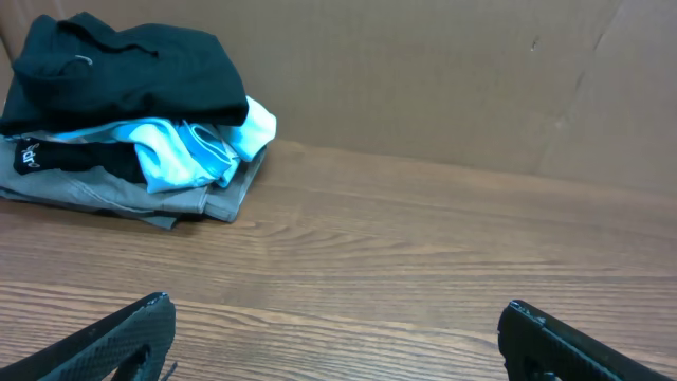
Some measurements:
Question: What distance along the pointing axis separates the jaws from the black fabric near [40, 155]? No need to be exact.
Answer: Approximately 25cm.

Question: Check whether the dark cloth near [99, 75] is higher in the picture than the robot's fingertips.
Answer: Yes.

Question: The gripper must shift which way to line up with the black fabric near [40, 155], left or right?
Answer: Left.

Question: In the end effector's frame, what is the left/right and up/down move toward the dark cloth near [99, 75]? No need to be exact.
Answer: Left by 22cm / up by 3cm.

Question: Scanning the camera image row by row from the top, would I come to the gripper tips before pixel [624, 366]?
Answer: Yes.

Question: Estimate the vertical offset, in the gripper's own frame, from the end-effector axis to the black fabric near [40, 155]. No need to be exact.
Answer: Down by 4cm.

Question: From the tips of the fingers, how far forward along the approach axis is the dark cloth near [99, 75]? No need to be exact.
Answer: Approximately 26cm.

